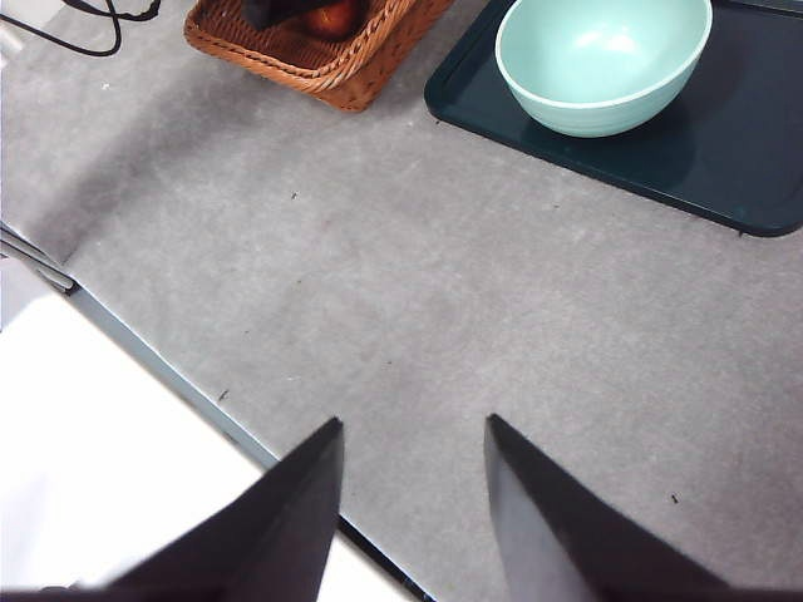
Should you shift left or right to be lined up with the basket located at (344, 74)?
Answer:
Left
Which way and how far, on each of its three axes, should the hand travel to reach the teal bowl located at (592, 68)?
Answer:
Right: 123 mm / up: 79 mm / forward: 313 mm
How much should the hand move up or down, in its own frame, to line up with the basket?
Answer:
Up: 75 mm
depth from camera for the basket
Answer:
383 mm
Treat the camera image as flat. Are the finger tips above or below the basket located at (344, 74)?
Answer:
Below
